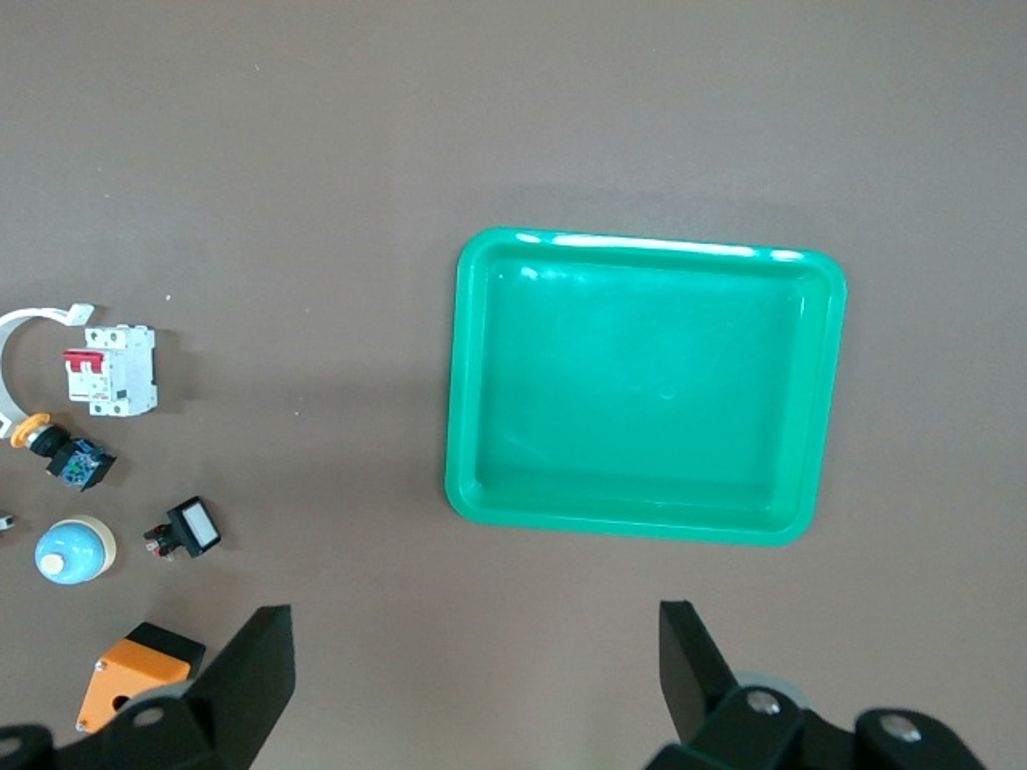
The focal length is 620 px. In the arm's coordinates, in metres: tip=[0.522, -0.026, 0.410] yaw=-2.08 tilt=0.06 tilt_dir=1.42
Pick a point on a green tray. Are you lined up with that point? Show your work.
Green tray: pixel (644, 380)
Spot straight below the gripper: (525, 391)
Offset right in the picture ≈ 0.109 m
Offset up in the picture ≈ 0.009 m
Picture right, in the arm's axes = (cos(yaw), sin(yaw)) = (cos(-2.08), sin(-2.08)) = (-0.487, -0.873)
Picture up, in the arm's axes = (-sin(yaw), cos(yaw)) = (0.873, -0.487)
Move = offset right × picture right + offset up × picture up = 0.109 × (-0.487, -0.873) + 0.009 × (0.873, -0.487) = (-0.045, -0.100) m
New position = tip + move = (0.522, -0.026) + (-0.045, -0.100) = (0.477, -0.126) m
Length of the move = √((-0.045)² + (-0.100)²) = 0.110 m
Lined up (within 0.02 m)? 0.110 ≥ 0.02, so no
